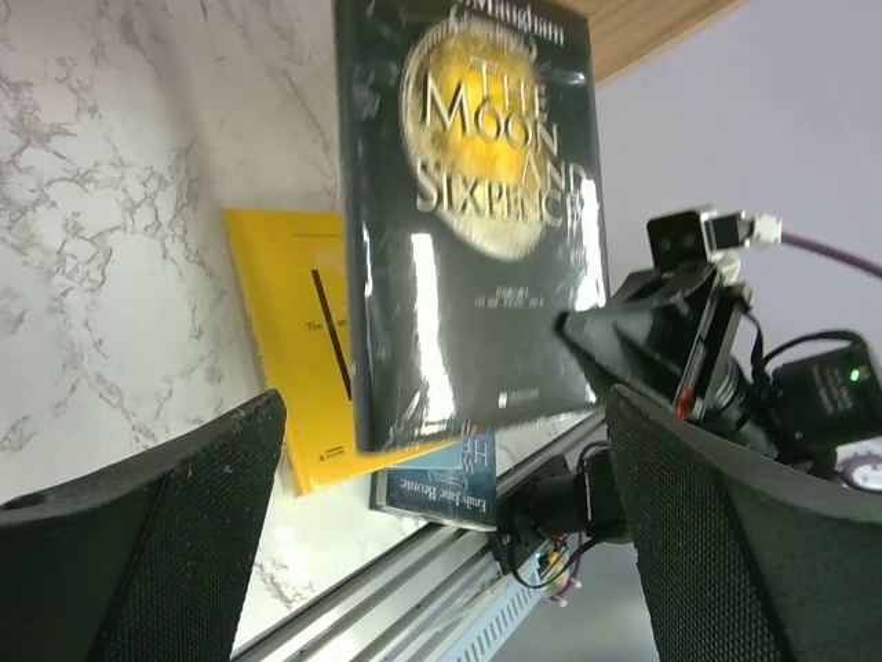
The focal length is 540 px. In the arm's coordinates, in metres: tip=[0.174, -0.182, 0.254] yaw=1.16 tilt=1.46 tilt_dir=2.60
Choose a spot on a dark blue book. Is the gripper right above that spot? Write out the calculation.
Dark blue book: at (455, 497)
Where the gripper would land: (95, 515)
Offset right in the image: about 0.280 m
Offset up in the image: about 0.055 m
Image right, in the arm's axes = (cos(yaw), sin(yaw)) = (cos(1.16), sin(1.16)) = (0.399, 0.917)
Image up, in the arm's axes = (-sin(yaw), cos(yaw)) = (-0.917, 0.399)
Move = offset right * image right + offset up * image up = 0.280 * (0.399, 0.917) + 0.055 * (-0.917, 0.399) = (0.061, 0.279) m
Goal = tip + move = (0.174, -0.182) + (0.061, 0.279) = (0.235, 0.097) m
Length of the move = sqrt(0.061^2 + 0.279^2) = 0.286 m
Lined up (within 0.02 m)? 0.286 >= 0.02, so no
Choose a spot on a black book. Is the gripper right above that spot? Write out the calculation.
Black book: at (470, 117)
Where the gripper would land: (95, 515)
Offset right in the image: about 0.024 m
Offset up in the image: about 0.145 m
Image right, in the arm's axes = (cos(yaw), sin(yaw)) = (cos(1.16), sin(1.16)) = (0.399, 0.917)
Image up, in the arm's axes = (-sin(yaw), cos(yaw)) = (-0.917, 0.399)
Move = offset right * image right + offset up * image up = 0.024 * (0.399, 0.917) + 0.145 * (-0.917, 0.399) = (-0.123, 0.080) m
Goal = tip + move = (0.174, -0.182) + (-0.123, 0.080) = (0.051, -0.102) m
Length of the move = sqrt((-0.123)^2 + 0.080^2) = 0.147 m
Lined up (within 0.02 m)? 0.147 >= 0.02, so no
